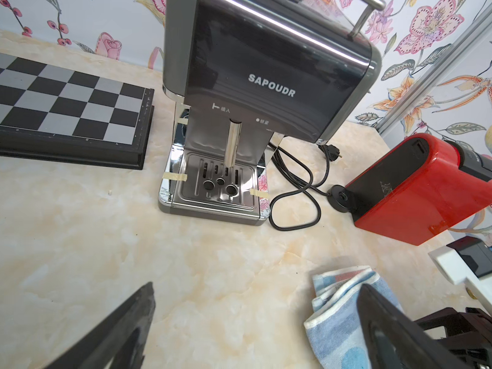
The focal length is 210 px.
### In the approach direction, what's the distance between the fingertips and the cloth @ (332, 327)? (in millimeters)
About 90 millimeters.

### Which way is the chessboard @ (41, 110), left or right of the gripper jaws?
Left.

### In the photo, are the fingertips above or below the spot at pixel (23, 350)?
Above.

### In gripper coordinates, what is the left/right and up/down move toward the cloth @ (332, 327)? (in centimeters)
Right: 9.4 centimeters, down: 18.3 centimeters.

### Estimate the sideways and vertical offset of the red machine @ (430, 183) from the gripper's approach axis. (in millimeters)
Right: 294 millimeters, down: 75 millimeters.

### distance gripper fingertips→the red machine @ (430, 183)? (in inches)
About 15.4 inches.

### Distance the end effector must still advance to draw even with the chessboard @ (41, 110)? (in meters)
About 0.234 meters.

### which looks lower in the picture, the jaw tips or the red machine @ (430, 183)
The jaw tips.

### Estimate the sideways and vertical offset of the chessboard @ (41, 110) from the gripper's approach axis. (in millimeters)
Left: 299 millimeters, up: 39 millimeters.

